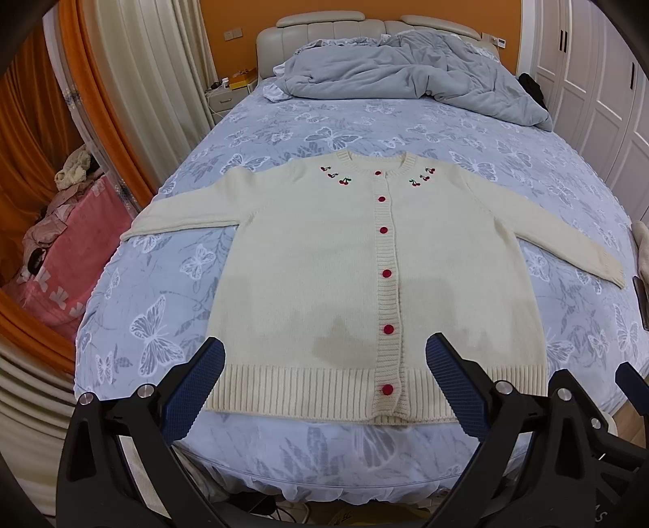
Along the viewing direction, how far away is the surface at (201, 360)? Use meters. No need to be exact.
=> Around 0.09 m
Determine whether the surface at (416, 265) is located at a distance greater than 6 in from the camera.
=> Yes
